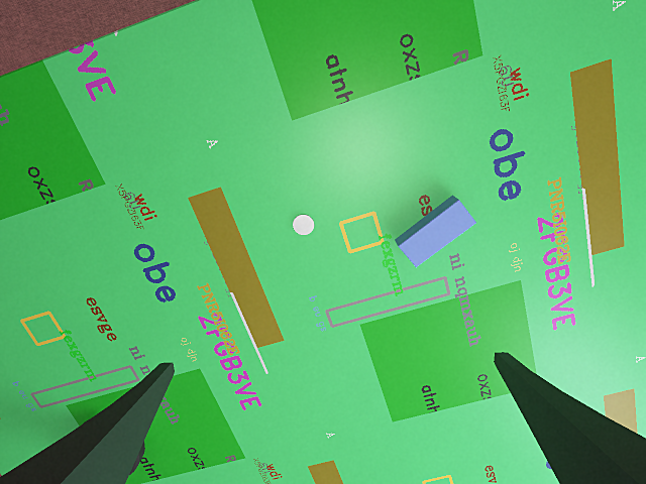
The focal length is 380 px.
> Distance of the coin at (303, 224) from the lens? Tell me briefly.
That's 40.3 cm.
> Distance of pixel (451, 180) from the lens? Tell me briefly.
That's 38.9 cm.
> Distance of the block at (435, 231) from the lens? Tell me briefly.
That's 38.4 cm.
